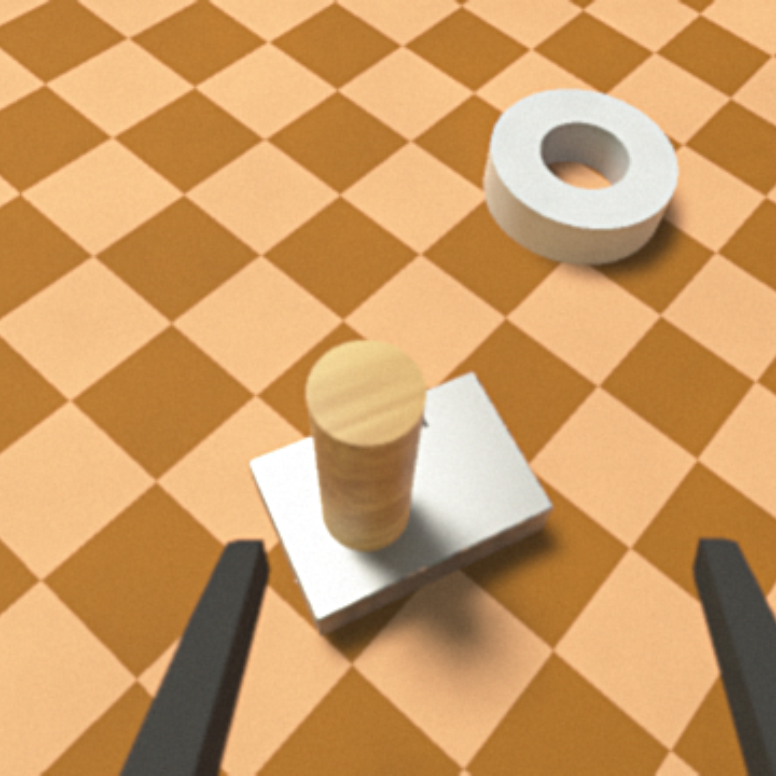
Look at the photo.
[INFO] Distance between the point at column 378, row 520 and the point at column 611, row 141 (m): 0.174 m
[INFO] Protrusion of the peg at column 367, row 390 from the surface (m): 0.063 m
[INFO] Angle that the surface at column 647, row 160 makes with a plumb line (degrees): 90 degrees
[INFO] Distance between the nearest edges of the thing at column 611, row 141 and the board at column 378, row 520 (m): 0.064 m
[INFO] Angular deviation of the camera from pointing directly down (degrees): 29 degrees
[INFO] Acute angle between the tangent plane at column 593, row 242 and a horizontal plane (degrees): 90 degrees
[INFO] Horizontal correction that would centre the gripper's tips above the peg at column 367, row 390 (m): 0.040 m
